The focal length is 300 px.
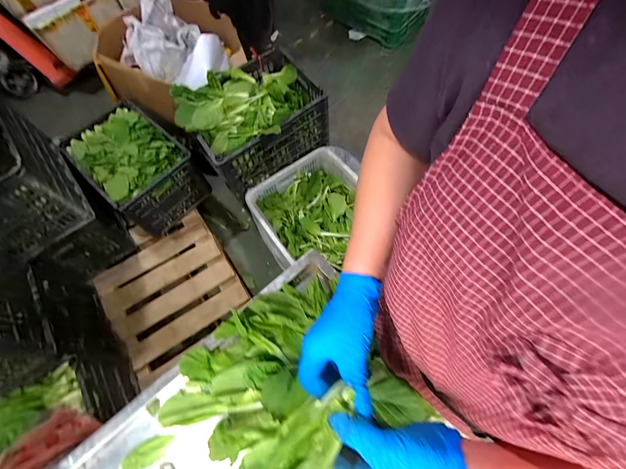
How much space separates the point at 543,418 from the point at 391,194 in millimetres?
263

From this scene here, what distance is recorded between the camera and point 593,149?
153 mm

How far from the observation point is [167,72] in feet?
4.609

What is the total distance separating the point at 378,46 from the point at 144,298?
1.879m

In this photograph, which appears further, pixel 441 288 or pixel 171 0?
pixel 171 0

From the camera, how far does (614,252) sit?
14.7 centimetres

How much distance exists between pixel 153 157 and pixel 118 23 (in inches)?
28.65

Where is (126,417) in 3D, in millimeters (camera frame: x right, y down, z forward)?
(-286, 280, 464)

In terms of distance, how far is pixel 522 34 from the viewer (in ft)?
0.546

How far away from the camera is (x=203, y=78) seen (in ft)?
5.161

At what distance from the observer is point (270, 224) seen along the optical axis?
119.6 centimetres

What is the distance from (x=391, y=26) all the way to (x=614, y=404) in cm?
212.9

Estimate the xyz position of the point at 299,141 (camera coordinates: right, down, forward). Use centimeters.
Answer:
(-5.1, -35.9, 117.1)

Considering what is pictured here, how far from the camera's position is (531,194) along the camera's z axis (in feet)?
0.559

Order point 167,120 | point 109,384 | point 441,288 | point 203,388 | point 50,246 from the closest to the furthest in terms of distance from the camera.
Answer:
point 441,288 < point 203,388 < point 109,384 < point 50,246 < point 167,120

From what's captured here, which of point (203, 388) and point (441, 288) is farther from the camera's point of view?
point (203, 388)

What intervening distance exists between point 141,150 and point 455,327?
1272 millimetres

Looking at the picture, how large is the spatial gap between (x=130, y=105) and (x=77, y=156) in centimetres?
31.9

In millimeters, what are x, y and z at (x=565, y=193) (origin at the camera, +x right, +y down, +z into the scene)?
(131, -22, 158)

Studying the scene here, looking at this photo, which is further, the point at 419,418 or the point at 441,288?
the point at 419,418

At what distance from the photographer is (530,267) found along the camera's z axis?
17.4 centimetres

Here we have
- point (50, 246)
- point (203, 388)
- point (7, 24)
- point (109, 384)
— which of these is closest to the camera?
point (203, 388)

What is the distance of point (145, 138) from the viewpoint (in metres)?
1.172
